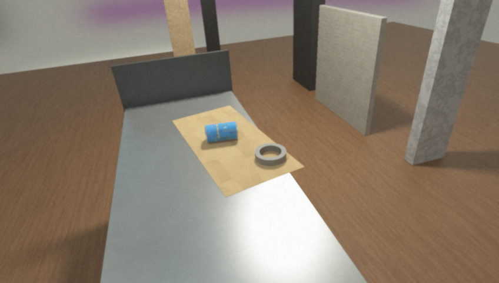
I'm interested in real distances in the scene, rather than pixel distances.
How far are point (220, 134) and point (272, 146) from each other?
8.0 inches
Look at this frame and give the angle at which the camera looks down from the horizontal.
31 degrees
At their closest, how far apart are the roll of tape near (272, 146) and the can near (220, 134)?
4.4 inches
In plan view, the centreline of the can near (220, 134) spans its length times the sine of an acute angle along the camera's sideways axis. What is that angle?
83 degrees
